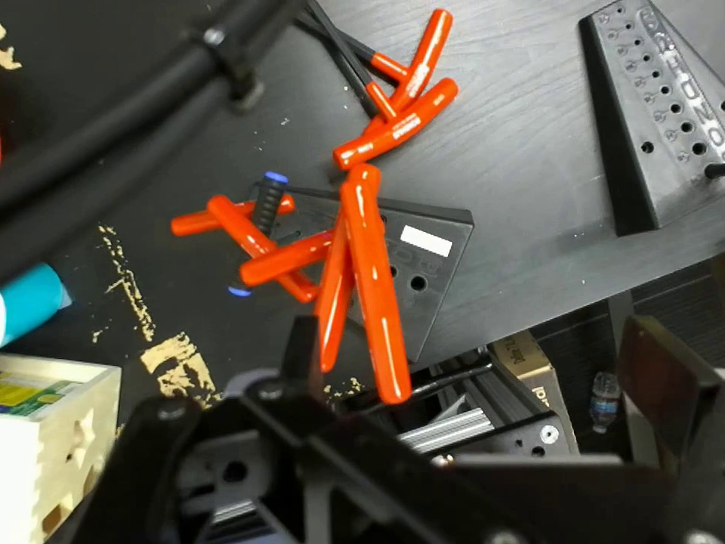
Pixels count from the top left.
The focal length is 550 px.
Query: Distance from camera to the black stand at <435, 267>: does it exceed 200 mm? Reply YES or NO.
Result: YES
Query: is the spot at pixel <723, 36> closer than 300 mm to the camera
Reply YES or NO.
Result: NO
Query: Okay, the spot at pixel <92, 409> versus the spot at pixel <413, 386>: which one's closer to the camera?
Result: spot at pixel <92, 409>
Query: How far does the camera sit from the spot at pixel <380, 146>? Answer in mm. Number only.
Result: 471
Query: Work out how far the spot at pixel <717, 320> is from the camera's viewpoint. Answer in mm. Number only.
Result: 1378
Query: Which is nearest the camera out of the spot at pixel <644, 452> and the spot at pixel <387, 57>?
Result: spot at pixel <387, 57>
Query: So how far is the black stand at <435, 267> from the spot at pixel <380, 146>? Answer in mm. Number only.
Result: 114
